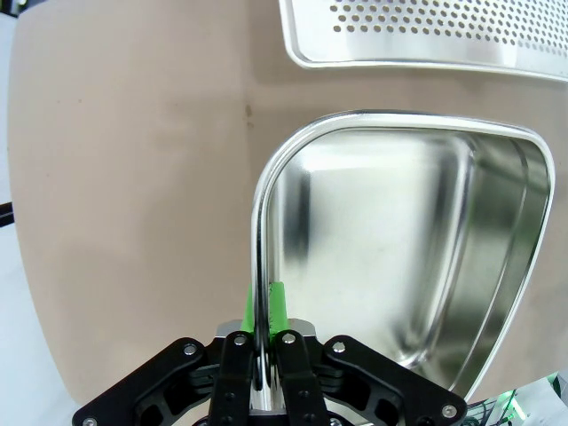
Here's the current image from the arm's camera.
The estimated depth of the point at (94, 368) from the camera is 37 centimeters.
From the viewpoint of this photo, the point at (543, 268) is 35 centimeters away.
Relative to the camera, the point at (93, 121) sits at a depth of 30 centimeters.
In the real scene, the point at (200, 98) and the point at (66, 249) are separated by 24 centimeters, point to point.
